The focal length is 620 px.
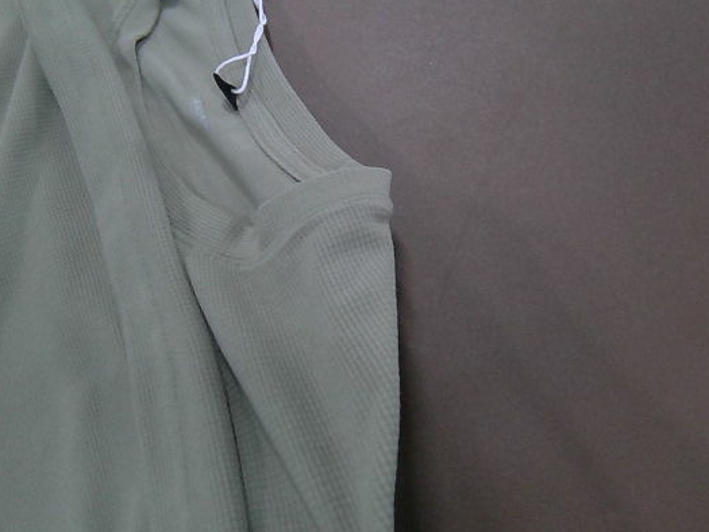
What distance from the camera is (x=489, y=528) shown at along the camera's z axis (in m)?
0.223

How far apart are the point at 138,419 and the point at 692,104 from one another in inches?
10.11

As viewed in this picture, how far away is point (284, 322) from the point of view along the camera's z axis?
0.233m

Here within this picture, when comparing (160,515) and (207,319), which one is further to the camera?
(207,319)

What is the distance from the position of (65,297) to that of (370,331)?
153mm

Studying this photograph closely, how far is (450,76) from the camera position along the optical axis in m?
0.284

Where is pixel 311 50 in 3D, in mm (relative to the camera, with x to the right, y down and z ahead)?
(-21, -105, 304)

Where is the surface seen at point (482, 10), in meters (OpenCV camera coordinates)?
(0.060, -0.120, 0.293)

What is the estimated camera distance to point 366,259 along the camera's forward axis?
0.232 metres

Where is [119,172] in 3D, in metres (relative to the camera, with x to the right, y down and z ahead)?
(-0.111, -0.044, 0.290)

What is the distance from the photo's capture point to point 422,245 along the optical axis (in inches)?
10.18

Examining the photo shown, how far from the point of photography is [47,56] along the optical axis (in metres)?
0.325

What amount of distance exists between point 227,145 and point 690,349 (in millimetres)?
207

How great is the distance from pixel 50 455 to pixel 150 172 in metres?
0.130

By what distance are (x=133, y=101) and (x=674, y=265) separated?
0.255 metres

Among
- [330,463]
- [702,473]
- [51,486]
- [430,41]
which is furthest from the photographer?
[430,41]

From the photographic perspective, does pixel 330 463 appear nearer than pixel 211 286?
Yes

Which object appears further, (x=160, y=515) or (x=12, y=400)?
(x=12, y=400)

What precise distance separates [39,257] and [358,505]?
7.83 inches

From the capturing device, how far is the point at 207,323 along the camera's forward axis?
248 mm

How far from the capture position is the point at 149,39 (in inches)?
12.66

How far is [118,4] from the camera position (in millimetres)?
331

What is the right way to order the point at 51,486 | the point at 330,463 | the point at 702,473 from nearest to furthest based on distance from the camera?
the point at 330,463, the point at 702,473, the point at 51,486
